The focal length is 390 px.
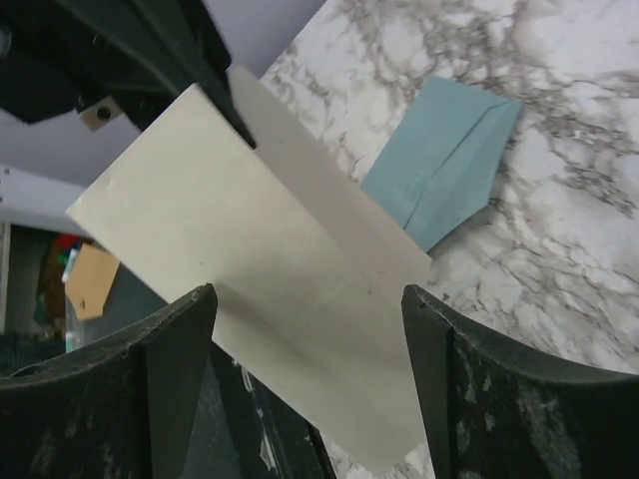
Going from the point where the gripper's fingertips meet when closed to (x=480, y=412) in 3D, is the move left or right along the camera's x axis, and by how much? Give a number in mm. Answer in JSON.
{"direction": "right", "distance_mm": 36}

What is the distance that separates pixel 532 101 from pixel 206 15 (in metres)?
0.34

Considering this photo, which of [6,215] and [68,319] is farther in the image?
[68,319]

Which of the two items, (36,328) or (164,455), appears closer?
(164,455)

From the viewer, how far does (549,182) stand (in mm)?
366

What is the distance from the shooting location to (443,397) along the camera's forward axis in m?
0.10

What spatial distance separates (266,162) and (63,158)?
760 millimetres

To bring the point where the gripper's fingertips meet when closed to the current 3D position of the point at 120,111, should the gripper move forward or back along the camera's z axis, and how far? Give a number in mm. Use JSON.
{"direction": "forward", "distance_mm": 38}

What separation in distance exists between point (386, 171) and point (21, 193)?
415 millimetres

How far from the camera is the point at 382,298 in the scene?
15.9 cm

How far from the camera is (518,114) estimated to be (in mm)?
399

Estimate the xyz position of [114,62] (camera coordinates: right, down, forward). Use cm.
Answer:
(-8.8, -7.6, 16.4)

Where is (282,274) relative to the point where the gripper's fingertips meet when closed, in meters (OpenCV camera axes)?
(-0.010, -0.007, 0.006)

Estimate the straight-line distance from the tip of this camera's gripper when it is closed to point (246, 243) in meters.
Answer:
0.03

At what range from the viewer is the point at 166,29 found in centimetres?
13.6

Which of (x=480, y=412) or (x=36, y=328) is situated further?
(x=36, y=328)

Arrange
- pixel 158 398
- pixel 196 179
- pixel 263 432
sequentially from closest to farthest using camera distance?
pixel 158 398 < pixel 196 179 < pixel 263 432

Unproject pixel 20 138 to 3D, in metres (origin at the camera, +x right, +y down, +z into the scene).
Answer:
(-0.525, -0.181, 0.672)

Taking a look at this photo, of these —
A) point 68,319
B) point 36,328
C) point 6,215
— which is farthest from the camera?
point 36,328

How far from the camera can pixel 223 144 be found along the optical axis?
13.9 centimetres

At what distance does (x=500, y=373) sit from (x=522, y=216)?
34.9cm

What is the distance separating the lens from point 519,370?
0.219ft

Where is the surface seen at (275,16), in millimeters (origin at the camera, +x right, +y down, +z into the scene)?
(-82, -389, 668)

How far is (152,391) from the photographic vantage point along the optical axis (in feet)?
0.31

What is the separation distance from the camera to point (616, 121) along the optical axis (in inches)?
13.55

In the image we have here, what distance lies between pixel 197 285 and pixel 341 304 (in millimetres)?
59

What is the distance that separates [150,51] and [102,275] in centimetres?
87.3
